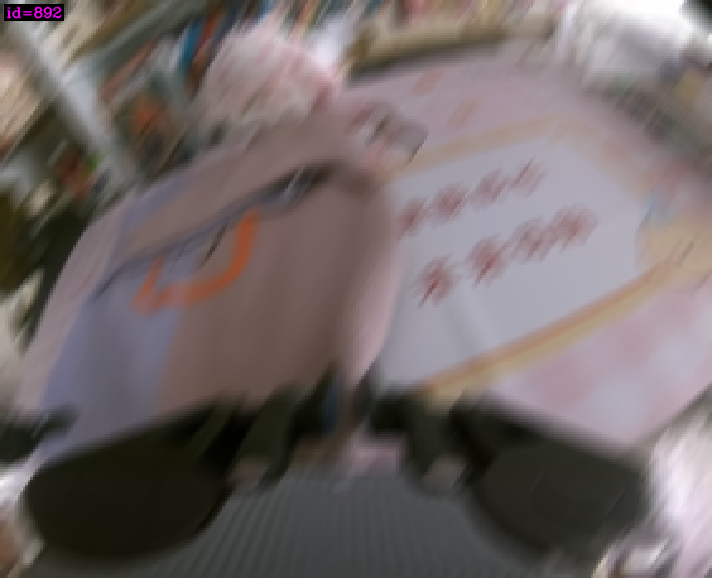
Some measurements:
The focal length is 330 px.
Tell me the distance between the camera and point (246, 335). 195 millimetres.
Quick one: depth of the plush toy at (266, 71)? 395 millimetres.
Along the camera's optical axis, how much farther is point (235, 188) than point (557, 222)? 128 millimetres.
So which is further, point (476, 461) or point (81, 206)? Point (81, 206).
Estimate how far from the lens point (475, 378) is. 159 millimetres.
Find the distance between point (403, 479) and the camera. 55 millimetres.
